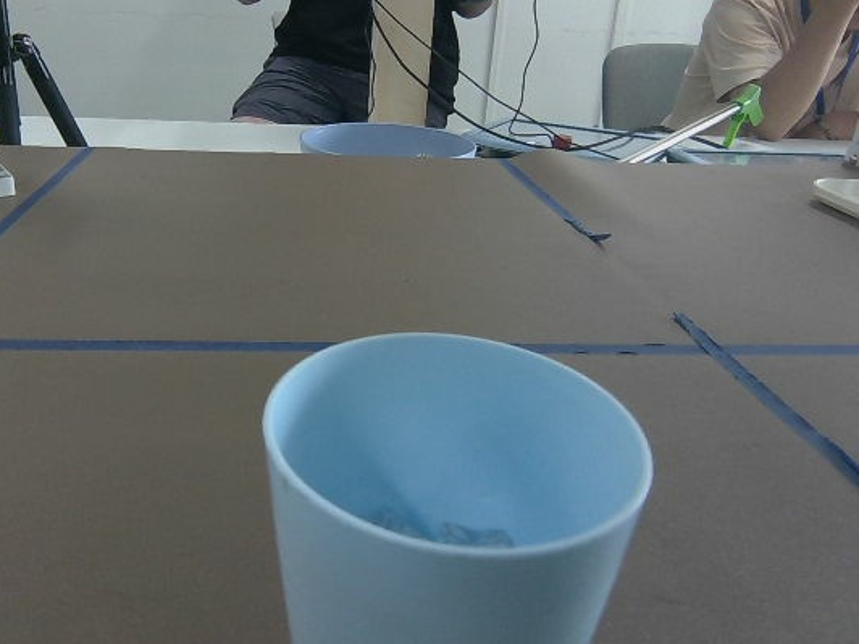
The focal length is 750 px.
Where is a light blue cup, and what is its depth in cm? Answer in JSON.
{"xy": [409, 441], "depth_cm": 18.8}
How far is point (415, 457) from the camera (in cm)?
18.9
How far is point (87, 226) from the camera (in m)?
0.509
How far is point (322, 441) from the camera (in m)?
0.176
